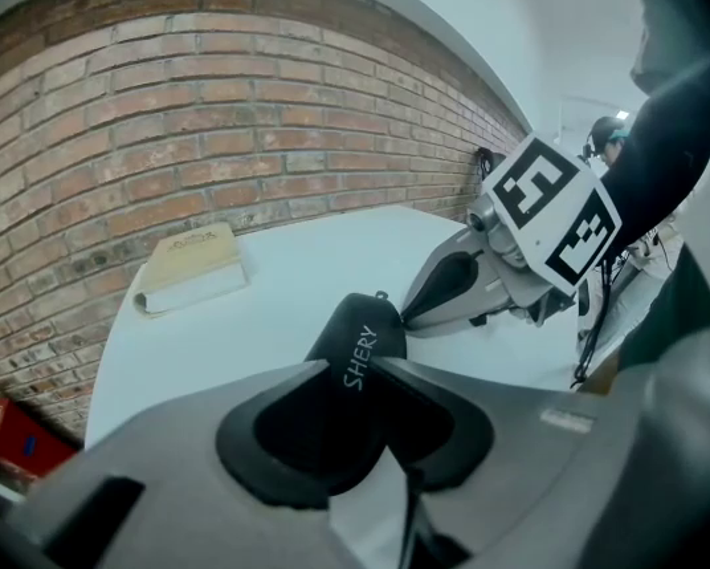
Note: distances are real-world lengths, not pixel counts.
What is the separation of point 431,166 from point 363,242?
62.9 cm

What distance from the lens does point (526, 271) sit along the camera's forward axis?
0.395ft

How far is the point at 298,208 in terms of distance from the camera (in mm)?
501

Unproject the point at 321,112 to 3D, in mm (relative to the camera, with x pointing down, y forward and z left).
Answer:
(-442, 403, 82)

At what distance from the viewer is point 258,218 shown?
0.446 m

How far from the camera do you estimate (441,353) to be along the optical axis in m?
0.191

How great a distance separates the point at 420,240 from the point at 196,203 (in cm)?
50.3

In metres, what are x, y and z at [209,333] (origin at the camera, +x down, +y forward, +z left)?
(0.059, 0.196, 0.164)

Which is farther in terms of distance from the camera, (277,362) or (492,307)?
(277,362)

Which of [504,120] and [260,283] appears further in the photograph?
[504,120]

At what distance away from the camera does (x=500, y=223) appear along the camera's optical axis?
13.4 centimetres

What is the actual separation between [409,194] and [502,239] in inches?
28.06

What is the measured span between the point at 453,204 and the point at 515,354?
1.049 metres

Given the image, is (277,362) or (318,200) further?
(318,200)

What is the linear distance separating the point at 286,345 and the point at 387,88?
0.755 m

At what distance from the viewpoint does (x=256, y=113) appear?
0.321m

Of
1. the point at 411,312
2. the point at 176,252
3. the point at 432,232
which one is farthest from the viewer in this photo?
the point at 432,232

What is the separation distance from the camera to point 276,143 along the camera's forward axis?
1.257ft

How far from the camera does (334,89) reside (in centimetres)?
38.6

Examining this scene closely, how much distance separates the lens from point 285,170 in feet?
1.410

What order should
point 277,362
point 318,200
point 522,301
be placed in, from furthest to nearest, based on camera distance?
point 318,200
point 277,362
point 522,301

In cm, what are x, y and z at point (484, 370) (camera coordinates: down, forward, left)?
(8.5, 17.2, -12.5)

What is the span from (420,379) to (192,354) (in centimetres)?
21.9
